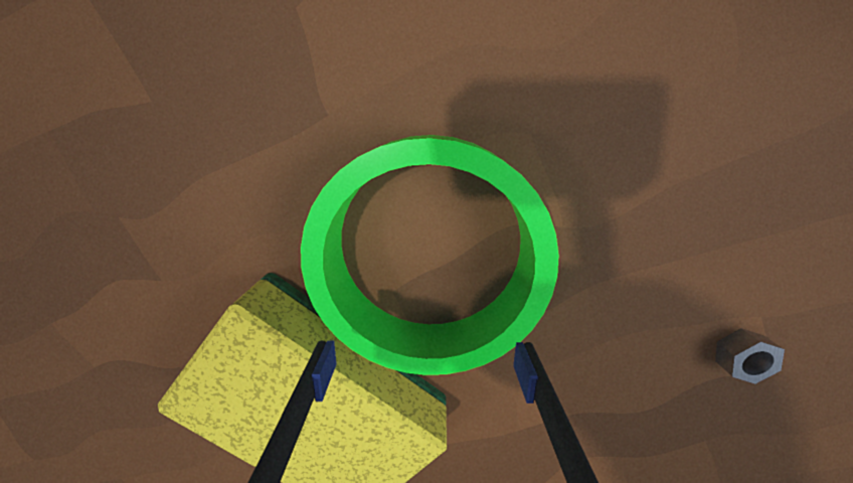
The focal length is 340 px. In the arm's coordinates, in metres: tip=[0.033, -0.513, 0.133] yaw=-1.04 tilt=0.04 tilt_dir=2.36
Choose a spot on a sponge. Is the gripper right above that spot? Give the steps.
Sponge: at (263, 374)
Where the gripper would land: (429, 289)
Offset right in the picture ≈ -0.064 m
Offset up in the picture ≈ -0.023 m
Picture right, in the arm's axes = (cos(yaw), sin(yaw)) = (cos(-1.04), sin(-1.04)) = (0.506, -0.862)
Picture up, in the arm's axes = (-sin(yaw), cos(yaw)) = (0.862, 0.506)
Move = offset right × picture right + offset up × picture up = -0.064 × (0.506, -0.862) + (-0.023) × (0.862, 0.506) = (-0.052, 0.044) m
Target = tip + move = (0.033, -0.513) + (-0.052, 0.044) = (-0.019, -0.469) m
Length of the move = √((-0.052)² + 0.044²) = 0.068 m
Lined up (within 0.02 m)? 0.068 ≥ 0.02, so no
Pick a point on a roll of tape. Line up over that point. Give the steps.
Roll of tape: at (418, 338)
Where the gripper would land: (429, 289)
Offset right in the picture ≈ -0.004 m
Offset up in the picture ≈ -0.017 m
Picture right, in the arm's axes = (cos(yaw), sin(yaw)) = (cos(-1.04), sin(-1.04)) = (0.506, -0.862)
Picture up, in the arm's axes = (-sin(yaw), cos(yaw)) = (0.862, 0.506)
Move = offset right × picture right + offset up × picture up = -0.004 × (0.506, -0.862) + (-0.017) × (0.862, 0.506) = (-0.017, -0.005) m
Target = tip + move = (0.033, -0.513) + (-0.017, -0.005) = (0.016, -0.518) m
Length of the move = √((-0.017)² + (-0.005)²) = 0.018 m
Lined up before moving (within 0.02 m)? 0.018 < 0.02, so yes
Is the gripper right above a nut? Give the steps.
Nut: at (753, 364)
Where the gripper would land: (429, 289)
Offset right in the picture ≈ 0.145 m
Offset up in the picture ≈ -0.029 m
Picture right, in the arm's axes = (cos(yaw), sin(yaw)) = (cos(-1.04), sin(-1.04)) = (0.506, -0.862)
Picture up, in the arm's axes = (-sin(yaw), cos(yaw)) = (0.862, 0.506)
Move = offset right × picture right + offset up × picture up = 0.145 × (0.506, -0.862) + (-0.029) × (0.862, 0.506) = (0.048, -0.140) m
Target = tip + move = (0.033, -0.513) + (0.048, -0.140) = (0.081, -0.653) m
Length of the move = √(0.048² + (-0.140)²) = 0.148 m
Lined up (within 0.02 m)? 0.148 ≥ 0.02, so no
